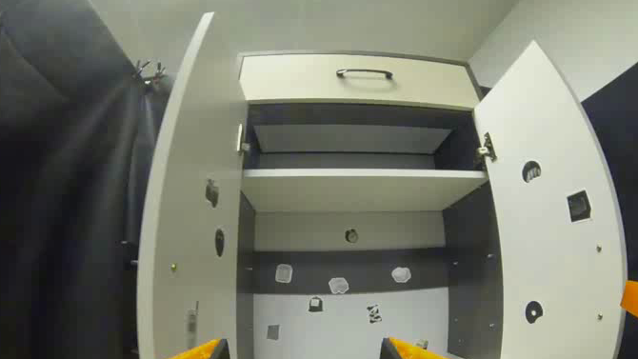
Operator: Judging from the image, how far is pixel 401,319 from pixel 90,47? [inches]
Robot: 46.9
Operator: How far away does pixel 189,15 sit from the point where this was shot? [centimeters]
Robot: 131.9
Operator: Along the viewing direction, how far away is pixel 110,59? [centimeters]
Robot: 71.0
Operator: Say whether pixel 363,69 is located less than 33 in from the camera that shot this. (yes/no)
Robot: Yes.
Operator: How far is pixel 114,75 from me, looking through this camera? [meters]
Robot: 0.737
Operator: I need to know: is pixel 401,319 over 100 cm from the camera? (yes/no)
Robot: No.
